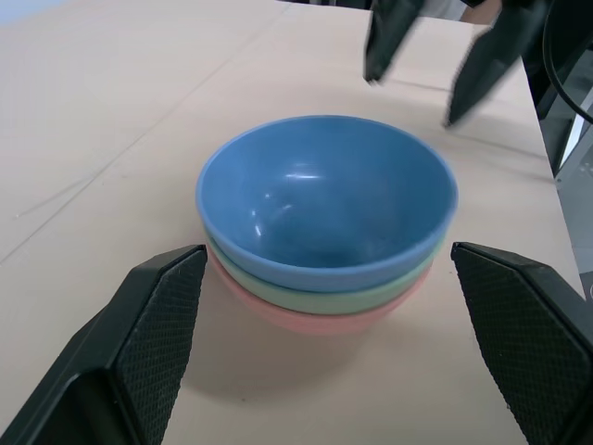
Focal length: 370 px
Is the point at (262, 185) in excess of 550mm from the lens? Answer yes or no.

no

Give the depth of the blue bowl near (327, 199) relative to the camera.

about 244mm

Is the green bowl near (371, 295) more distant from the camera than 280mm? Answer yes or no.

no

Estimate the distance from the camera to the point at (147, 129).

about 360mm

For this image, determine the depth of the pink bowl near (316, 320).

about 166mm

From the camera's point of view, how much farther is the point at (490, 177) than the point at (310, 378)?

about 114mm

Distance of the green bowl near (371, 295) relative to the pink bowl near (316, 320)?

about 28mm

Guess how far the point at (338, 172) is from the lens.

about 242mm

